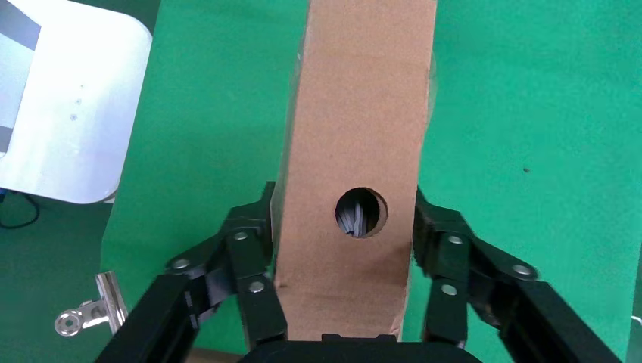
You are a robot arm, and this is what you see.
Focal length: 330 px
[INFO] pixel (193, 84) z distance from camera (millimetres): 387
[INFO] pixel (166, 207) z distance from camera (millimetres): 375
[INFO] pixel (559, 200) z distance from camera (millimetres): 369
[INFO] pixel (477, 181) z distance from camera (millimetres): 377
[INFO] pixel (186, 99) z distance from camera (millimetres): 386
[INFO] pixel (536, 55) z distance from camera (millimetres): 386
[INFO] Euclidean pixel (166, 207)–pixel (272, 41) (millimetres): 231
